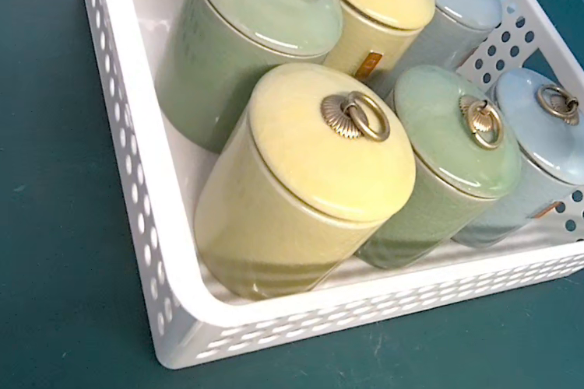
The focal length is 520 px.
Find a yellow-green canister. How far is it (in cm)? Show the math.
Position in the image: (313, 172)
Endpoints: (224, 149), (377, 229)
Span in the image = √((377 − 224)² + (229 − 149)²) = 173 px
Actual span ≈ 7.0 cm
Depth = focal length × actual span ÷ span in the image = 520 × 7.0 ÷ 173 = 21.0 cm
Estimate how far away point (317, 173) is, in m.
0.199
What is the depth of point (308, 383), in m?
0.250
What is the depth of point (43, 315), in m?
0.213
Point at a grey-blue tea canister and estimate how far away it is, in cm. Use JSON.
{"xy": [547, 123], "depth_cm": 28.3}
